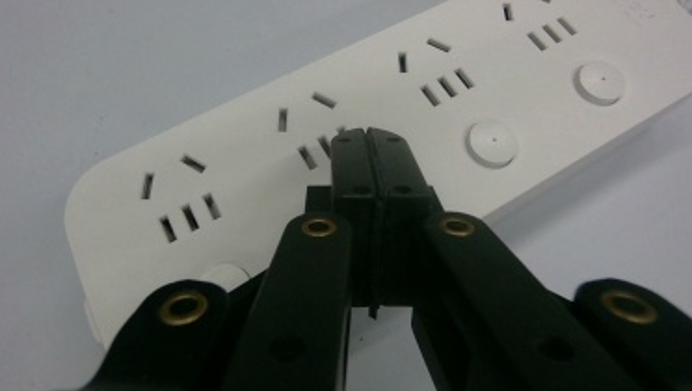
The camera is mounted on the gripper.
From this vantage point, how far off is point (599, 49)?
(A) 6.0 cm
(B) 12.8 cm
B
What is the depth value of point (612, 296)?
(A) 6.5 cm
(B) 3.0 cm
A
Point (108, 283) vs point (624, 86), which is nearer the lens?
(A) point (624, 86)
(B) point (108, 283)
B
Point (393, 250) and point (259, 388): which one is nearer to the camera?
(A) point (259, 388)
(B) point (393, 250)
A
how far apart point (36, 118) and point (599, 49)
(A) 4.4 cm
(B) 20.3 cm
(C) 9.5 cm
B
Please report the distance between the lens and point (36, 118).
(A) 15.2 cm
(B) 7.1 cm
(C) 3.3 cm
A
Straight-line distance, point (259, 388) to point (624, 86)?
(A) 25.0 cm
(B) 90.0 cm
(C) 47.4 cm
(D) 13.2 cm
D
